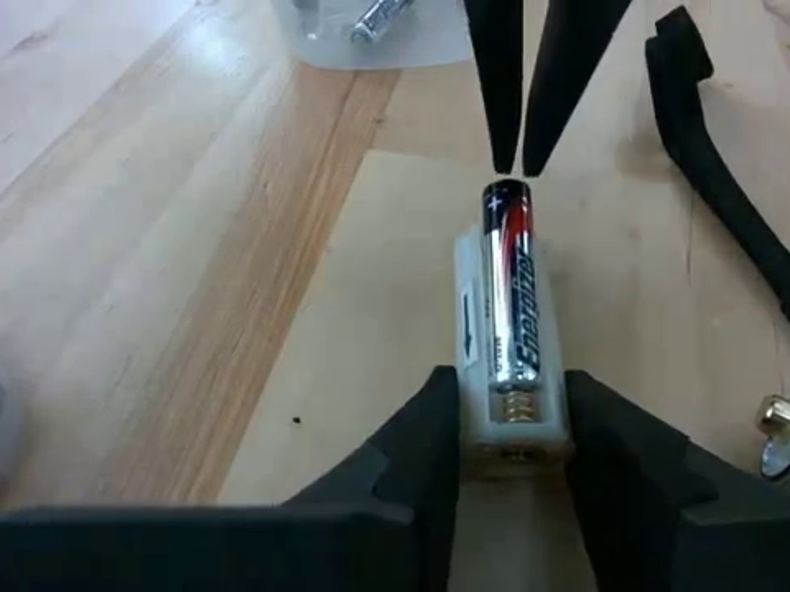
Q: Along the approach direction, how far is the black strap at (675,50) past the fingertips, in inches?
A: I'd say 3.1 inches.
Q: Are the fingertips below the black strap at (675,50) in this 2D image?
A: Yes.
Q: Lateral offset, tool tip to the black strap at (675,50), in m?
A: Roughly 0.053 metres to the right for the black strap at (675,50).
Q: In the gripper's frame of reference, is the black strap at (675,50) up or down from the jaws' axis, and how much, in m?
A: The gripper's vertical error to the black strap at (675,50), expressed in its own frame, is 0.072 metres up.
